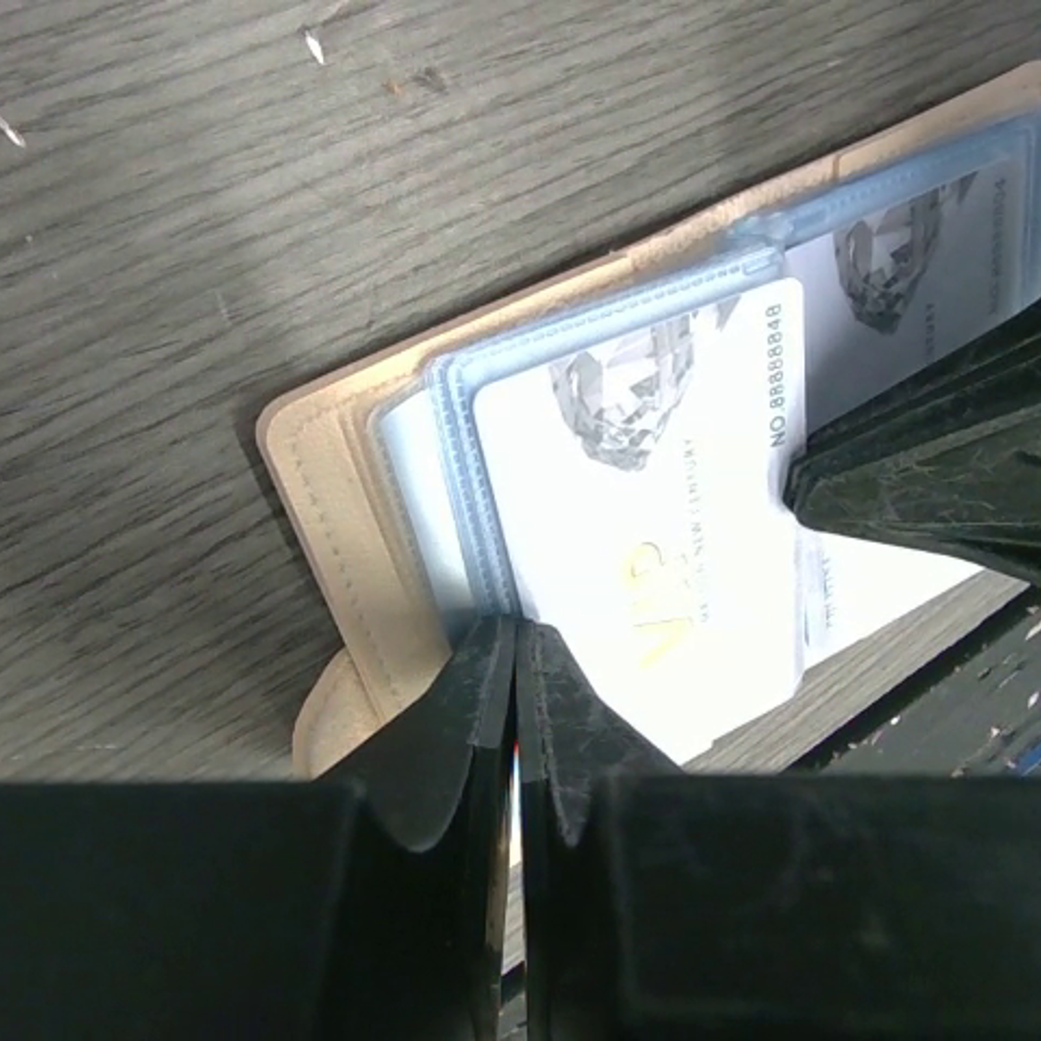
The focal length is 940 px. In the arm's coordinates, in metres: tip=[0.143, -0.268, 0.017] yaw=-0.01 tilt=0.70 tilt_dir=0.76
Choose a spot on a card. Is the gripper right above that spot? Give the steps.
Card: at (638, 434)
Where the gripper would land: (488, 622)
Gap right in the image ≈ 0.022 m
Gap up in the image ≈ 0.031 m
Image right, in the arm's axes = (cos(yaw), sin(yaw)) = (cos(-0.01), sin(-0.01)) = (1.000, -0.010)
Image up, in the arm's axes = (-sin(yaw), cos(yaw)) = (0.010, 1.000)
Move = gap right × image right + gap up × image up = 0.022 × (1.000, -0.010) + 0.031 × (0.010, 1.000) = (0.022, 0.031) m
Target = tip + move = (0.143, -0.268) + (0.022, 0.031) = (0.165, -0.237) m
Length of the move = √(0.022² + 0.031²) = 0.038 m
Lined up (within 0.02 m)? 0.038 ≥ 0.02, so no
